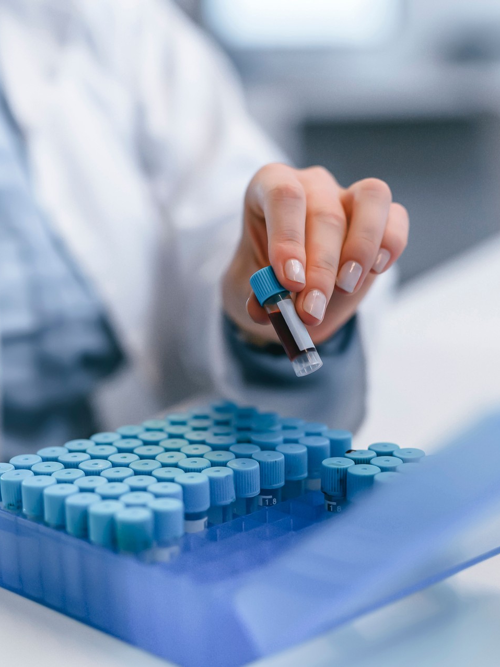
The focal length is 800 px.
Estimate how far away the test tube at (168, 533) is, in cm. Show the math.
Edges: (163, 497), (169, 560)
Real size ≈ 2.2 cm
Apparent size = √((169 − 163)² + (560 − 497)²) = 63 px
Depth = focal length × real size ÷ apparent size = 800 × 2.2 ÷ 63 = 27.9 cm
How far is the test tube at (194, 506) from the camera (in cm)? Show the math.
Edges: (189, 472), (200, 531)
Real size ≈ 2.2 cm
Apparent size = √((200 − 189)² + (531 − 472)²) = 60 px
Depth = focal length × real size ÷ apparent size = 800 × 2.2 ÷ 60 = 29.3 cm
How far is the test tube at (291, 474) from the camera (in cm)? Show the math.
Edges: (289, 443), (296, 497)
Real size ≈ 2.2 cm
Apparent size = √((296 − 289)² + (497 − 443)²) = 54 px
Depth = focal length × real size ÷ apparent size = 800 × 2.2 ÷ 54 = 32.6 cm
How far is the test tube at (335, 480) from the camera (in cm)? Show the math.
Edges: (338, 457), (335, 511)
Real size ≈ 2.2 cm
Apparent size = √((338 − 335)² + (511 − 457)²) = 54 px
Depth = focal length × real size ÷ apparent size = 800 × 2.2 ÷ 54 = 32.6 cm
